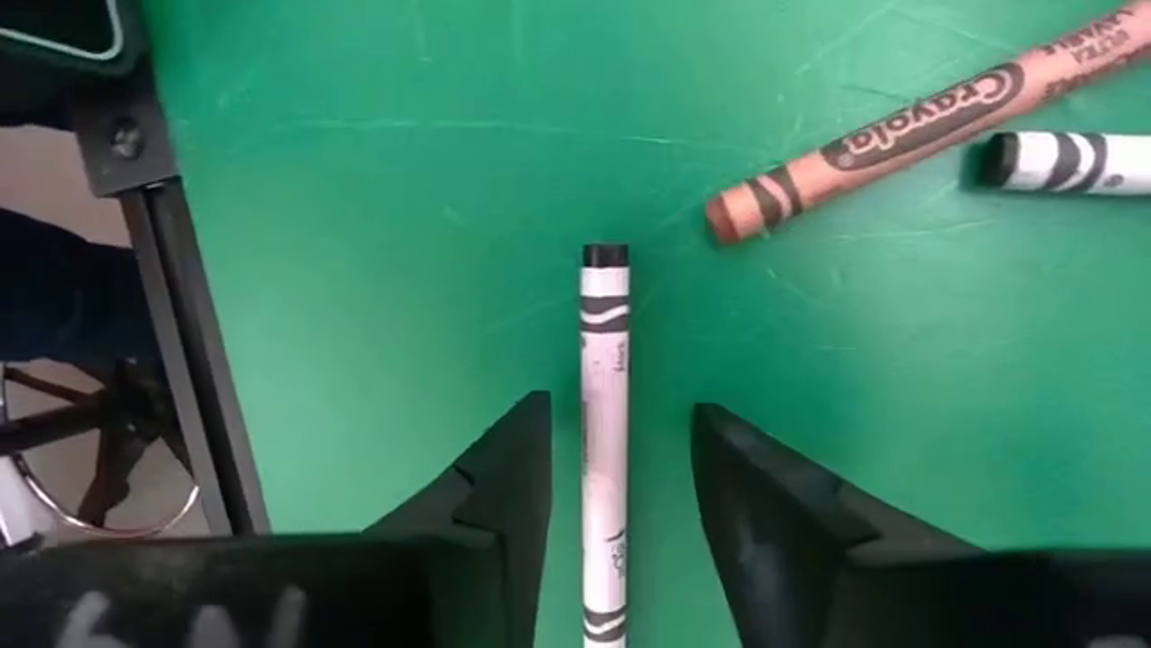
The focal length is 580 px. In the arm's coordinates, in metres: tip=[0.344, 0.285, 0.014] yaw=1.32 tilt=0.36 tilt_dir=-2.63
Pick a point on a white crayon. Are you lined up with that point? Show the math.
White crayon: pixel (603, 432)
Where the gripper would land: (637, 425)
Offset right in the picture ≈ -0.002 m
Offset up in the picture ≈ 0.004 m
Picture right, in the arm's axes = (cos(yaw), sin(yaw)) = (cos(1.32), sin(1.32)) = (0.248, 0.969)
Picture up, in the arm's axes = (-sin(yaw), cos(yaw)) = (-0.969, 0.248)
Move = offset right × picture right + offset up × picture up = -0.002 × (0.248, 0.969) + 0.004 × (-0.969, 0.248) = (-0.004, -0.001) m
Goal = tip + move = (0.344, 0.285) + (-0.004, -0.001) = (0.340, 0.284) m
Distance to move = √((-0.004)² + (-0.001)²) = 0.004 m
Lined up (within 0.02 m)? 0.004 < 0.02, so yes
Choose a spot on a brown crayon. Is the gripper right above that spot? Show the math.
Brown crayon: pixel (883, 134)
Where the gripper would land: (637, 425)
Offset right in the picture ≈ 0.037 m
Offset up in the picture ≈ 0.049 m
Picture right, in the arm's axes = (cos(yaw), sin(yaw)) = (cos(1.32), sin(1.32)) = (0.248, 0.969)
Picture up, in the arm's axes = (-sin(yaw), cos(yaw)) = (-0.969, 0.248)
Move = offset right × picture right + offset up × picture up = 0.037 × (0.248, 0.969) + 0.049 × (-0.969, 0.248) = (-0.038, 0.048) m
Goal = tip + move = (0.344, 0.285) + (-0.038, 0.048) = (0.306, 0.333) m
Distance to move = √((-0.038)² + 0.048²) = 0.061 m
Lined up (within 0.02 m)? 0.061 ≥ 0.02, so no
